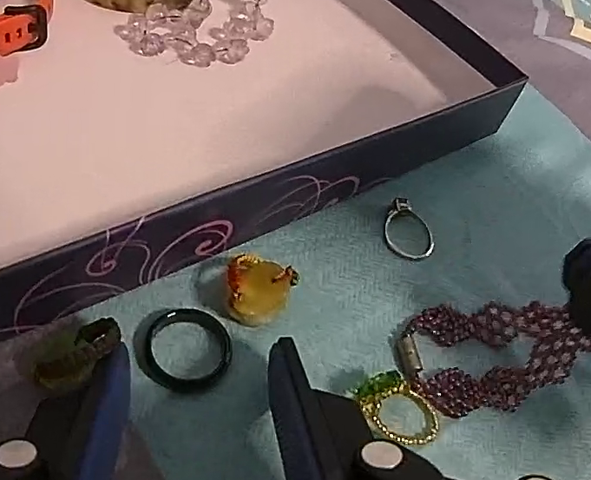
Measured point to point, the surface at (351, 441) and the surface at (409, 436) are 2.0 inches apart.
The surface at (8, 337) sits 4.5 inches from the camera.
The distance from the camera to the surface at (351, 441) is 3.4 inches.
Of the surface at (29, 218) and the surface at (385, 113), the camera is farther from the surface at (385, 113).
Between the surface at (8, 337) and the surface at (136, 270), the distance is 1.4 inches.
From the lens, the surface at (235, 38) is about 8.3 inches away.
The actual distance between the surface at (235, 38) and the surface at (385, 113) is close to 2.7 inches.
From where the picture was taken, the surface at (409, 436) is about 5.1 inches away.
